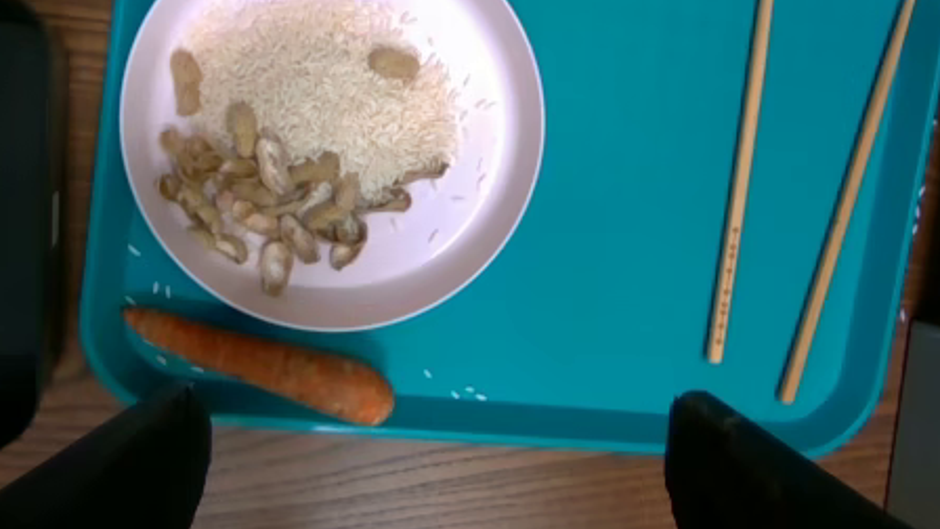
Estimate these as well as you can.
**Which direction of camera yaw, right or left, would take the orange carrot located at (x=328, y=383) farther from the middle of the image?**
right

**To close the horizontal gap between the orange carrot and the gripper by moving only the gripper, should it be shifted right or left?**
left

